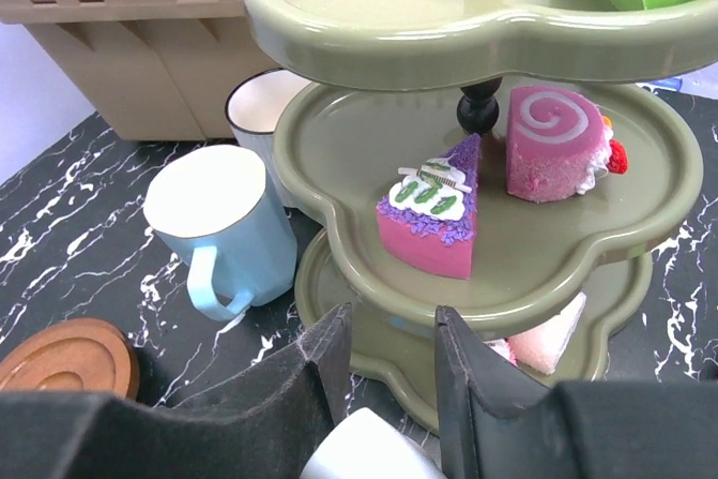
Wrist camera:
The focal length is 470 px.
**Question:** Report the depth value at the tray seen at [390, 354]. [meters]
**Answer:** The depth is 0.337 m.

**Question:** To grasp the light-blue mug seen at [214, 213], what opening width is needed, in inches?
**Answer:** I'd estimate 2.9 in.

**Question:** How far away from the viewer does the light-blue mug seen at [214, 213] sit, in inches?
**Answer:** Estimated at 11.6 in.

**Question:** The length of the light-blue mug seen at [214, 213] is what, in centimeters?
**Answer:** I'd guess 12.1 cm.

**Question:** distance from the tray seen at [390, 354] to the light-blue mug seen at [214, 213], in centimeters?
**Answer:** Somewhere around 15.2 cm.

